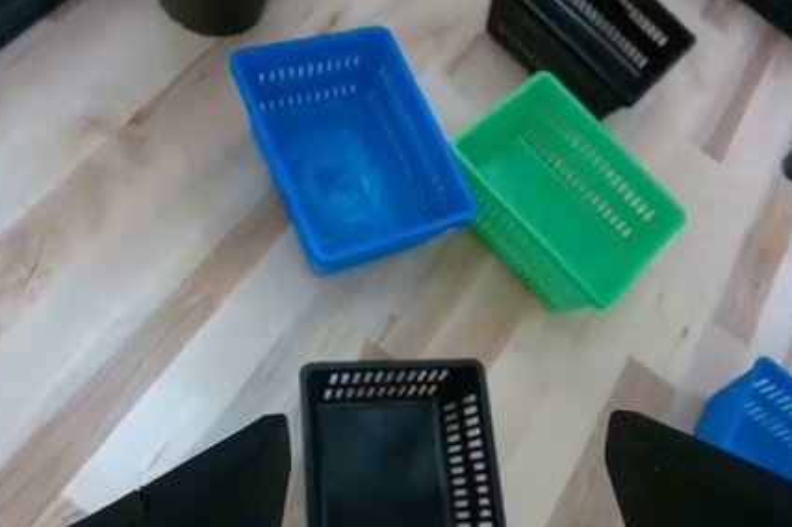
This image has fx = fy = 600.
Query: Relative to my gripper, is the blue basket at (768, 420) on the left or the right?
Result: right
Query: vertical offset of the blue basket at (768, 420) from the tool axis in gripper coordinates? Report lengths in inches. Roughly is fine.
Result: down: 6
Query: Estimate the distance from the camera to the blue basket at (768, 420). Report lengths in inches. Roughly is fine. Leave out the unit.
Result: 18
